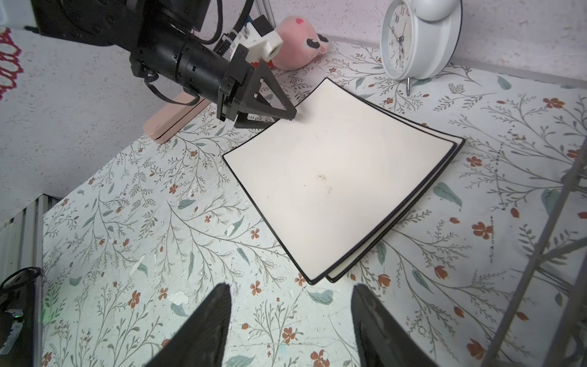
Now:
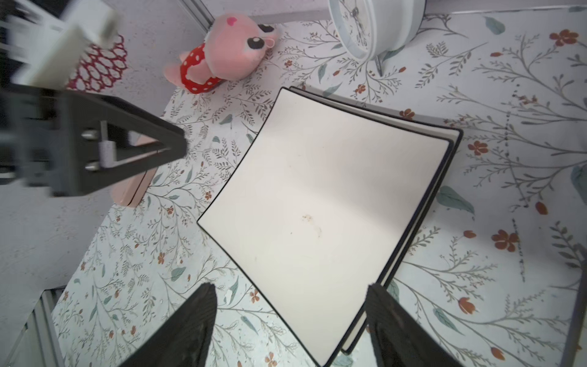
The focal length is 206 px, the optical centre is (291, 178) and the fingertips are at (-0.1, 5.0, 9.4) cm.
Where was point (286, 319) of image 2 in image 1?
[285, 245]
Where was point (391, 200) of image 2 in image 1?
[395, 179]
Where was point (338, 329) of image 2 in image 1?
[329, 259]
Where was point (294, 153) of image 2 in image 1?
[322, 129]
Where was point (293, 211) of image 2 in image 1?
[310, 169]
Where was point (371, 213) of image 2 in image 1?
[376, 186]
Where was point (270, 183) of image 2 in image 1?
[294, 147]
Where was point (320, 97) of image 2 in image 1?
[355, 95]
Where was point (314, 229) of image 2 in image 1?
[326, 187]
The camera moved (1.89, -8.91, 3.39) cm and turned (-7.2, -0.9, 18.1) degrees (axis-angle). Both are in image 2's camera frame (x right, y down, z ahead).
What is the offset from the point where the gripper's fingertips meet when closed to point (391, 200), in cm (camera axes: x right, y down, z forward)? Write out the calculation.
Match in image 1: (395, 179)
Lens distortion: small
With the camera's turn undone = (395, 179) rotated by (7.2, 0.9, -18.1) degrees = (392, 119)
Disparity in y = 119 - 200 = -81 px
Pixels from centre = 119 - 178 = -59 px
Depth = (focal length * move down - pixels from centre * move ahead) / disparity = (206 * (-8.91) - (-59) * 3.39) / (-81) = (-1835.46 - (-200.01)) / (-81) = -1635.45 / (-81) = 20.2 cm
Right of the camera = (x - centre x) * depth / focal length = (391 - 291) * 20.2 / 206 = 9.8 cm
Down from the camera = (y - centre y) * depth / focal length = (200 - 178) * 20.2 / 206 = 2.2 cm
Offset = (right, down, depth) - fingertips = (9.8, 2.2, 20.2) - (-0.1, 5.0, 9.4) = (9.9, -2.8, 10.8) cm
Would closing now pinch that exact spot? no
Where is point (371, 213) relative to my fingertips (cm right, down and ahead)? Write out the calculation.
Match in image 1: (376, 186)
Lens distortion: small
With the camera's turn undone = (376, 186) rotated by (7.2, 0.9, -18.1) degrees = (375, 133)
Disparity in y = 133 - 213 = -80 px
Pixels from centre = 133 - 178 = -45 px
Depth = (focal length * move down - pixels from centre * move ahead) / disparity = (206 * (-8.91) - (-45) * 3.39) / (-80) = (-1835.46 - (-152.55)) / (-80) = -1682.91 / (-80) = 21.0 cm
Right of the camera ≈ 8.3 cm
Down from the camera ≈ 3.4 cm
Offset = (right, down, depth) - fingertips = (8.3, 3.4, 21.0) - (-0.1, 5.0, 9.4) = (8.4, -1.6, 11.6) cm
Would closing now pinch that exact spot? no
